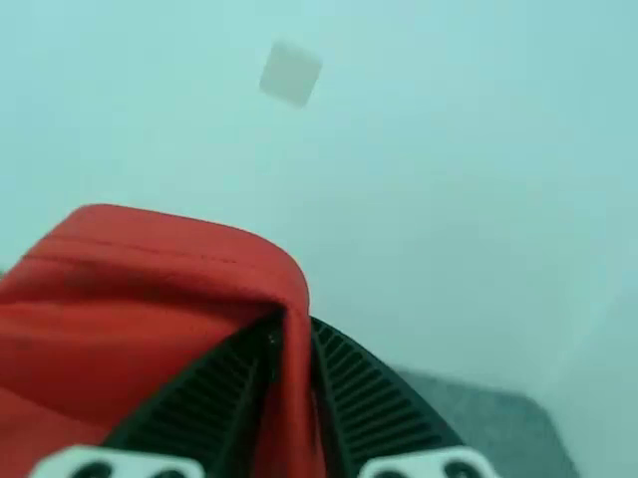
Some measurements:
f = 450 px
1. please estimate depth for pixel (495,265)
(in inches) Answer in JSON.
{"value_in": 24.5}
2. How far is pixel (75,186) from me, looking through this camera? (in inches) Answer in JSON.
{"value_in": 21.4}
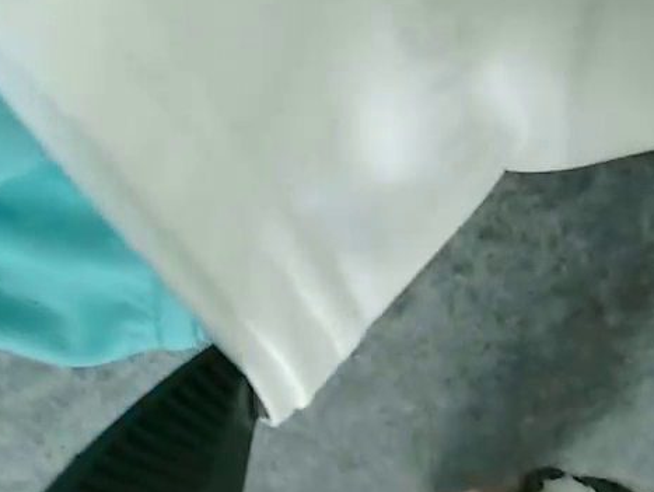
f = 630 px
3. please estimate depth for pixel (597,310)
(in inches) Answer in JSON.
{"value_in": 7.5}
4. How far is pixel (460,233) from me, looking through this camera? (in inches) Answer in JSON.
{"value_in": 6.5}
